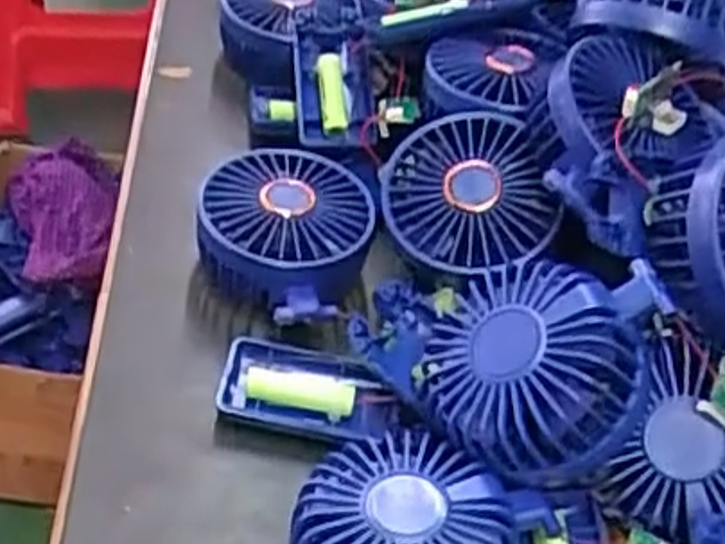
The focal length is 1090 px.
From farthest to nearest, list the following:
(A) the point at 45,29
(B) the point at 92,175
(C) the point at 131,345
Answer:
1. (A) the point at 45,29
2. (B) the point at 92,175
3. (C) the point at 131,345

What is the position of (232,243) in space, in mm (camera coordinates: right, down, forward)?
(-63, -14, 525)

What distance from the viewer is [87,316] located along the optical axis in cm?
112.6

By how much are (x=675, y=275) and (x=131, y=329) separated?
23.7 centimetres

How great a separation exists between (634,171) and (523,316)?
0.280 ft

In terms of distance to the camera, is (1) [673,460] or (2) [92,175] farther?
(2) [92,175]

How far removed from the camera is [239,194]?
54.3cm

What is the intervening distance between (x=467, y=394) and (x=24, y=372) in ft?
2.306

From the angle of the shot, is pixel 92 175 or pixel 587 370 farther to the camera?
pixel 92 175

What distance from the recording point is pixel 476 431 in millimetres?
445

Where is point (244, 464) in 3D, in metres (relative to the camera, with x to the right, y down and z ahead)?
(-0.051, 0.084, 0.478)

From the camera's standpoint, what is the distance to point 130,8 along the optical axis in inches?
68.24

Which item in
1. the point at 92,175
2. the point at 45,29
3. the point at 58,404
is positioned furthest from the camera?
the point at 45,29

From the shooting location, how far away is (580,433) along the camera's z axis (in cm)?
43.1

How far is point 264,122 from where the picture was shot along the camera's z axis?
65.9cm

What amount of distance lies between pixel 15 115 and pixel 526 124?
4.421ft

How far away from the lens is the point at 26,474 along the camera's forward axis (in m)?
1.220

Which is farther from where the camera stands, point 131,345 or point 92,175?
point 92,175

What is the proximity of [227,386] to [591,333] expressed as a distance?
6.49 inches

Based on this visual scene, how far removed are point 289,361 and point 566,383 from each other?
0.137 meters

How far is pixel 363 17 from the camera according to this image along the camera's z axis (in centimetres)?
65.5

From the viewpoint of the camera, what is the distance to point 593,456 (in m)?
0.438

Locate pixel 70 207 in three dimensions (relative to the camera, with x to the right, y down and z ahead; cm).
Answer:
(-31.9, -7.0, 117.8)
